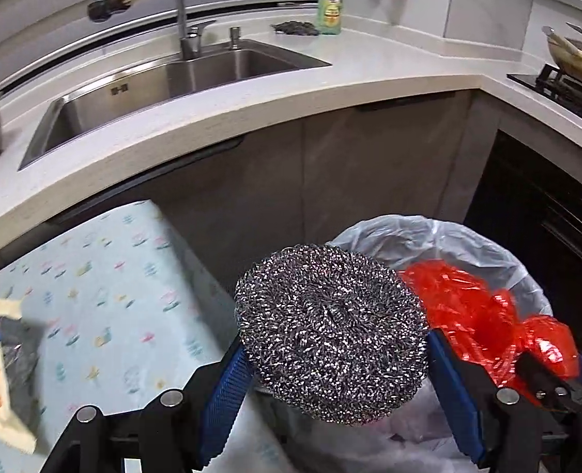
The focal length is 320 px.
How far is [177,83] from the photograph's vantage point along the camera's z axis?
28.86 inches

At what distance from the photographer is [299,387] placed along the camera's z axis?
3.71 inches

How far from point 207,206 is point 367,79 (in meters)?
0.332

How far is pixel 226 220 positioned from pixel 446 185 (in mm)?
681

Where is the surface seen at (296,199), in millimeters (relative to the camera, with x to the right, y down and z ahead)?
(9, -67, 574)

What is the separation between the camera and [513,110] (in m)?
0.581

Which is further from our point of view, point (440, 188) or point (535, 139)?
point (440, 188)

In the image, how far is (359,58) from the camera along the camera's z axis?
59.2 centimetres

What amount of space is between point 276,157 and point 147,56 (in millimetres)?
583

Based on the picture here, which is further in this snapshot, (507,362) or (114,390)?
(114,390)

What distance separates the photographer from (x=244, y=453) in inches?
6.77

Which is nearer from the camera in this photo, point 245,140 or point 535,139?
point 245,140

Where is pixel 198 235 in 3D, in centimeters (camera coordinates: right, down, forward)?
(-14.9, -0.3, 49.9)

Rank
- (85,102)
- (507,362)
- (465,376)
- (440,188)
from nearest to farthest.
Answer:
(465,376) → (507,362) → (85,102) → (440,188)

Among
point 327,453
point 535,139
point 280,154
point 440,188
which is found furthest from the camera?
point 440,188

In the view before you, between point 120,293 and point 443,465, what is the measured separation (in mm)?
301

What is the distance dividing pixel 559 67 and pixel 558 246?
0.535 m

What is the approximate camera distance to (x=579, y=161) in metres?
0.474

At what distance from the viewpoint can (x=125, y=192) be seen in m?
0.372

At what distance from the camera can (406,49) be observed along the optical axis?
70.9cm

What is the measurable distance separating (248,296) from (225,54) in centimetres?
80.3

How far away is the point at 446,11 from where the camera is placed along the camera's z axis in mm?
600

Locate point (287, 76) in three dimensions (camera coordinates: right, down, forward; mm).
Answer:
(-14, -266, 484)
